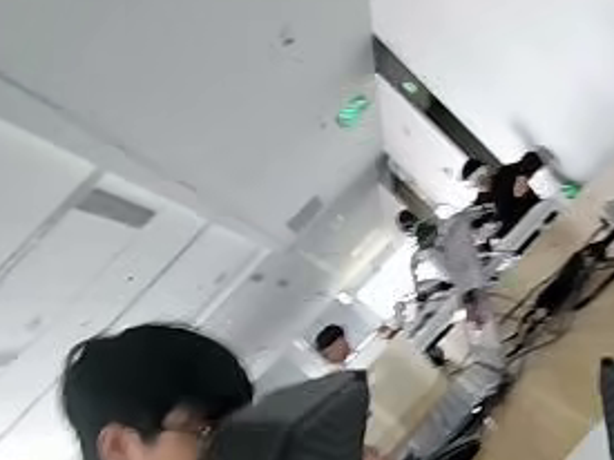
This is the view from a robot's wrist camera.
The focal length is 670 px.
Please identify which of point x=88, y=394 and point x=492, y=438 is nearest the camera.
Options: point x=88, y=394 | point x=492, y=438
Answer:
point x=492, y=438
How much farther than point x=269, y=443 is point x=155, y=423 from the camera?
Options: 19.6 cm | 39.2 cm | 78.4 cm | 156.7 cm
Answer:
78.4 cm
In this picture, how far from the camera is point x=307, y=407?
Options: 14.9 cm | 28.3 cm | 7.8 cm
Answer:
7.8 cm
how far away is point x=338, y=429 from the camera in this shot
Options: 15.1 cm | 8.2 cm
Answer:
8.2 cm
